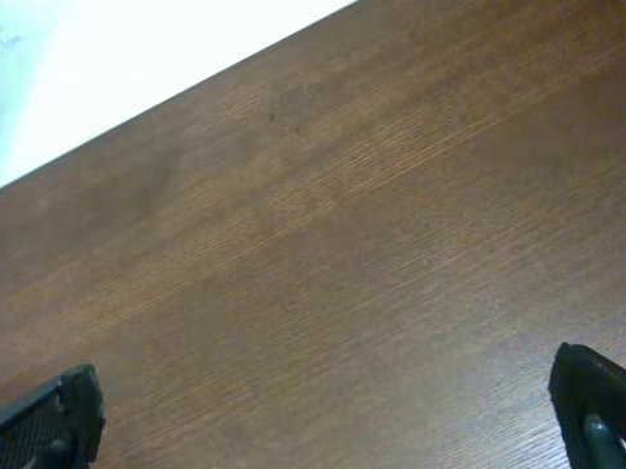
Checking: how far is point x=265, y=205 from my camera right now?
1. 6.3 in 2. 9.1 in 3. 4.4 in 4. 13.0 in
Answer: 4. 13.0 in
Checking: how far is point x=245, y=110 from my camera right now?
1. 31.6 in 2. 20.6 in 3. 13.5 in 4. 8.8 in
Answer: 3. 13.5 in
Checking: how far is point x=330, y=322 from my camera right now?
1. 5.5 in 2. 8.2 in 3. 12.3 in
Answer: 3. 12.3 in
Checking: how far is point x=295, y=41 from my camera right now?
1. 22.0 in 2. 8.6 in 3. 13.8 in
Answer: 3. 13.8 in
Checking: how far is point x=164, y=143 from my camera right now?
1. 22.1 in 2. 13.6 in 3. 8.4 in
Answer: 2. 13.6 in
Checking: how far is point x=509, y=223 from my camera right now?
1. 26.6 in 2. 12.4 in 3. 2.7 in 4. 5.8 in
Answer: 2. 12.4 in
